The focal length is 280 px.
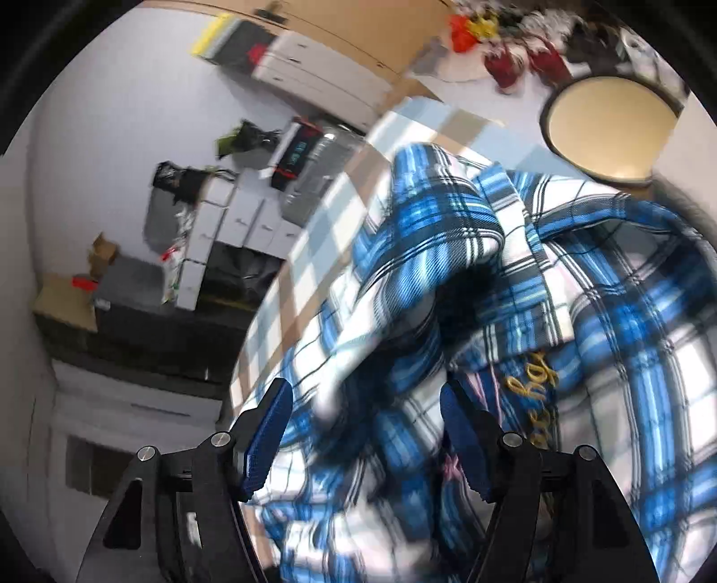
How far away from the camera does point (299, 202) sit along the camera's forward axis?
107.0 centimetres

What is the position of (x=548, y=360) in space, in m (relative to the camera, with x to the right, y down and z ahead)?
(0.094, 0.026, 0.119)

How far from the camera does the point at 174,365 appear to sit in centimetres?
192.6

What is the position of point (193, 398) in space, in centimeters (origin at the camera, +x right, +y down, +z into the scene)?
(-178.1, 91.3, 234.4)

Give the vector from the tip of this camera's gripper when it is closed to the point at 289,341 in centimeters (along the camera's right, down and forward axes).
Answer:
(-11.6, 0.9, 27.2)

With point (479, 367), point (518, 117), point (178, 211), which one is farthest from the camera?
point (178, 211)

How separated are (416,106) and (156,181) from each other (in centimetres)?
136.6

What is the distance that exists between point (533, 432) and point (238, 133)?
1.569 metres

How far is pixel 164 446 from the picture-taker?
2186 millimetres

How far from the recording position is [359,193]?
0.337m

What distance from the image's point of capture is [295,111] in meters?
1.290

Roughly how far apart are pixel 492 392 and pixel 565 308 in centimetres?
6.4

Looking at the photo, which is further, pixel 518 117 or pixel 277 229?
pixel 277 229

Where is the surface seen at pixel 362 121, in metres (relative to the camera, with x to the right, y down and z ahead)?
(-0.019, -0.836, 1.020)

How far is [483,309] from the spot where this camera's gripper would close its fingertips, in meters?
0.080

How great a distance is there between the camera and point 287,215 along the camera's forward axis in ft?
3.644

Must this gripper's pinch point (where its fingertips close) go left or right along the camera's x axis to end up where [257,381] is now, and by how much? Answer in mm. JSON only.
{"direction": "left", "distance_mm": 212}

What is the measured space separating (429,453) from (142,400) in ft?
10.496

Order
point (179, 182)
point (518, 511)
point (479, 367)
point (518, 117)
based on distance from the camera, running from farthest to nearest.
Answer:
point (179, 182) → point (518, 117) → point (479, 367) → point (518, 511)

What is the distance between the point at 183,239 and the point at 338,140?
109.0 cm

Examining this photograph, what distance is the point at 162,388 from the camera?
213.0 centimetres

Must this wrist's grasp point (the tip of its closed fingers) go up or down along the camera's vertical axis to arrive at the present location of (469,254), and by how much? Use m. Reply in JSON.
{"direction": "up", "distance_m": 0.059}

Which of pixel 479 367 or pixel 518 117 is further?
pixel 518 117

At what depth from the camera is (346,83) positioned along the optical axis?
0.875 metres

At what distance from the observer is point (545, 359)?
0.397ft

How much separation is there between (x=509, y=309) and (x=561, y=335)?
3.5 cm

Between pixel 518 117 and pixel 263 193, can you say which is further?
pixel 263 193
